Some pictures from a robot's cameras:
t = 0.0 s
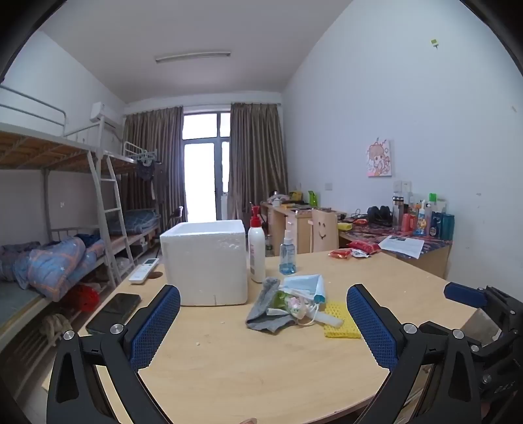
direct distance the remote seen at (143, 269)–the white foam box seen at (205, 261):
30.8 centimeters
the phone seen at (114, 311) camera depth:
31.2 centimeters
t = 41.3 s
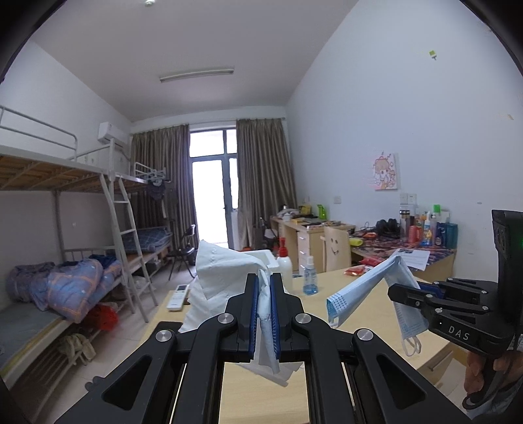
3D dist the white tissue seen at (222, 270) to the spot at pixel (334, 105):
254.6 centimeters
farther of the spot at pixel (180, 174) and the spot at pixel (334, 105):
The spot at pixel (180, 174)
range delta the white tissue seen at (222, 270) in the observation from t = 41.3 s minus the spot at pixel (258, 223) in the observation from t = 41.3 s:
-361.9 centimeters
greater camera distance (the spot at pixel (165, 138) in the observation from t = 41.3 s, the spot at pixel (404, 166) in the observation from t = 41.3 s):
The spot at pixel (165, 138) in the observation from t = 41.3 s
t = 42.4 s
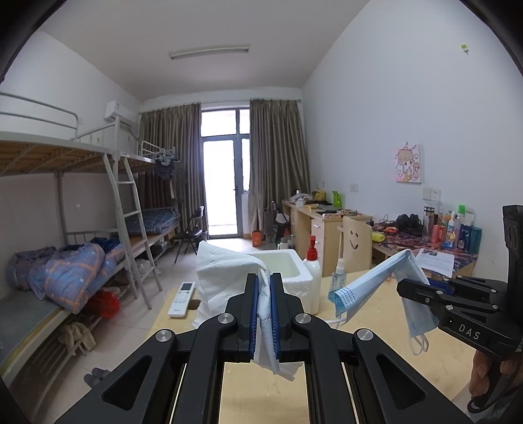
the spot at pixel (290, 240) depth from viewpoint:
292.6 centimeters
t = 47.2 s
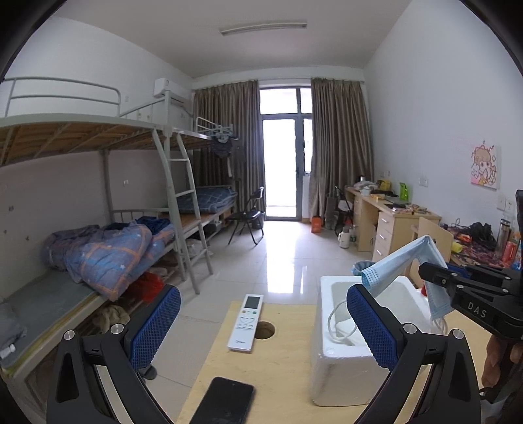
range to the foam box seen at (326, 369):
17.9 centimeters
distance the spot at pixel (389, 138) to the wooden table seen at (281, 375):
307.9 centimeters
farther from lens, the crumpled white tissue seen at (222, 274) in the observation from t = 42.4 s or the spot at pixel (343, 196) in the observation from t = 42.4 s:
The spot at pixel (343, 196) in the observation from t = 42.4 s
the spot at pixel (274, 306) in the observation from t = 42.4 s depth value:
9.1 centimeters
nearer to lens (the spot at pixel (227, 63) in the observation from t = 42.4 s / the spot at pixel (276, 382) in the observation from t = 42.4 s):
The spot at pixel (276, 382) in the observation from t = 42.4 s
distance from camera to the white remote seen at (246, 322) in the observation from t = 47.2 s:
40.8 centimeters
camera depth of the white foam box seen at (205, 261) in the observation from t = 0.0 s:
37.9 centimeters
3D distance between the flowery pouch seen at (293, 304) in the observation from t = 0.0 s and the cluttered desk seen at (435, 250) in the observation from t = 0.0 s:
83.4 centimeters
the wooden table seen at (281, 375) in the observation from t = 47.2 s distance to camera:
29.1 centimeters
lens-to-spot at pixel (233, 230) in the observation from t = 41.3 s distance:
398.6 centimeters
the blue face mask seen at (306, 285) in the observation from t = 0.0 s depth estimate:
43.1 centimeters
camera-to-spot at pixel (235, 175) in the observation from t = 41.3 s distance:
391.3 centimeters
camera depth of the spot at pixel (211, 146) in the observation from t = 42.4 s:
361.5 centimeters
